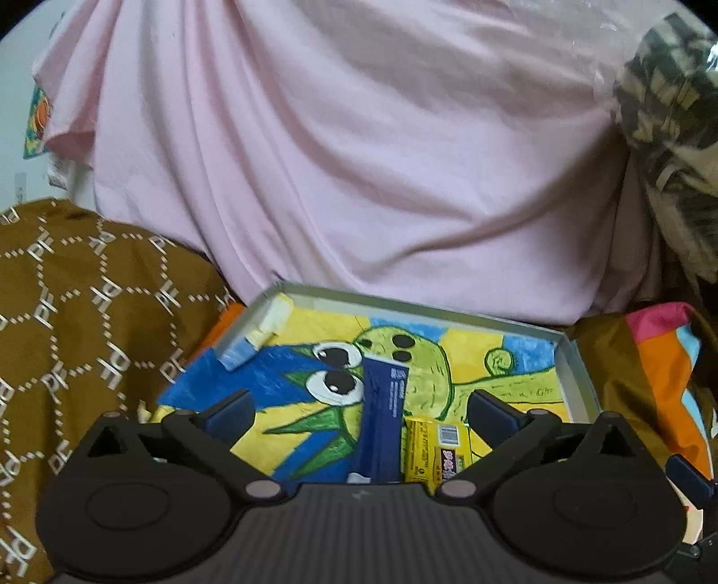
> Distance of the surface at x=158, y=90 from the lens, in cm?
~28.1 centimetres
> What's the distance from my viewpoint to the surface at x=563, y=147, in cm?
~33.0 centimetres
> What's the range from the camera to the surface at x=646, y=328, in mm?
~248 millimetres
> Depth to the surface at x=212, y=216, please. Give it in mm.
~339 millimetres
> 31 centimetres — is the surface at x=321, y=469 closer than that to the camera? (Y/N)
Y
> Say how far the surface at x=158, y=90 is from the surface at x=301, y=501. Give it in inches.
~17.7 inches
